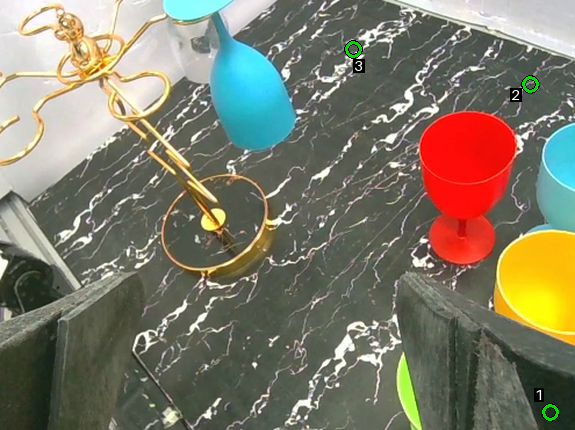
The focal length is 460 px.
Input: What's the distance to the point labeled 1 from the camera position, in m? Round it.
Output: 0.06 metres.
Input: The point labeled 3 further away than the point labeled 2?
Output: Yes.
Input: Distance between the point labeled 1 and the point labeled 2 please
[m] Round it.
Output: 0.68 metres.
